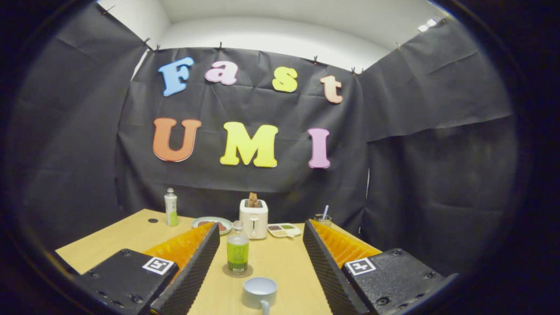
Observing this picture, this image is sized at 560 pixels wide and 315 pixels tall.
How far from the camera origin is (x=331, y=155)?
116.0 cm

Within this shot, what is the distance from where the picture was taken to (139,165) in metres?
0.775

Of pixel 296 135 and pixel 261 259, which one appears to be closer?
pixel 261 259

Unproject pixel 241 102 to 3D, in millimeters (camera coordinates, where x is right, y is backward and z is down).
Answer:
(-243, -1049, -414)

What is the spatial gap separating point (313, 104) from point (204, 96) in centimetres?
76.3

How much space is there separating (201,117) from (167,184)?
526mm

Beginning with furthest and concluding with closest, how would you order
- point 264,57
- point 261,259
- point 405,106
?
1. point 264,57
2. point 405,106
3. point 261,259

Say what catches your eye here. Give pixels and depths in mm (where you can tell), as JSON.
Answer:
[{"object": "glass", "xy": [323, 218]}, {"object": "white toaster", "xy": [253, 218], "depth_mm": 666}, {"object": "round coaster", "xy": [238, 271], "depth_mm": 388}, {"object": "small tray", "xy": [283, 230], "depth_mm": 784}, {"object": "bottle", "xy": [238, 247], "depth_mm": 394}, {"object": "pale cup", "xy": [259, 293]}]

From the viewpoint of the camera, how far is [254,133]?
104.9 cm

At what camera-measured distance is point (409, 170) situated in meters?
0.818

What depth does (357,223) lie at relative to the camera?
1.152m

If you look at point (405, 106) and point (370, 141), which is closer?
point (405, 106)

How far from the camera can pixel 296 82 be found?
1164mm

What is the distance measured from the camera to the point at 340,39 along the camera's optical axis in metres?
1.339

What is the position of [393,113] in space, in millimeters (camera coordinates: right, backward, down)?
(790, -947, -342)

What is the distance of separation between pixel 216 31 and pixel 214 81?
2.322 ft

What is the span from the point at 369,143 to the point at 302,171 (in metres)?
0.604

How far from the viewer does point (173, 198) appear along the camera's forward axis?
66.0 cm
